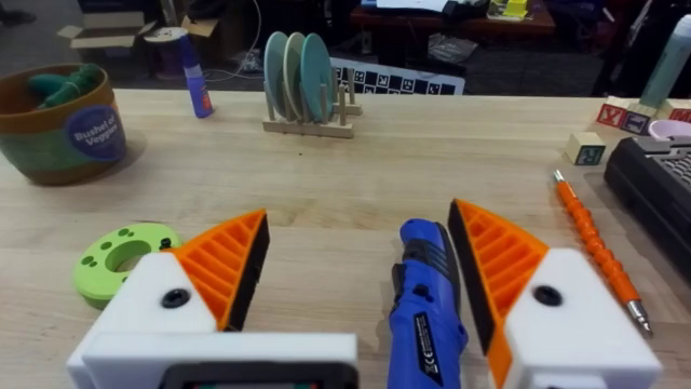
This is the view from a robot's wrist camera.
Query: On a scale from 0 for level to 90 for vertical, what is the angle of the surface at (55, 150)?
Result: 84°.
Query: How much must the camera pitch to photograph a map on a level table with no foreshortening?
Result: 50°.
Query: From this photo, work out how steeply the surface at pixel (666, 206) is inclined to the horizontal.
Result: 89°.
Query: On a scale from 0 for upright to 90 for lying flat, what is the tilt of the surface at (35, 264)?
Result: 90°.
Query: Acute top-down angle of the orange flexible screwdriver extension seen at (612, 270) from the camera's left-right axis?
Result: 89°.
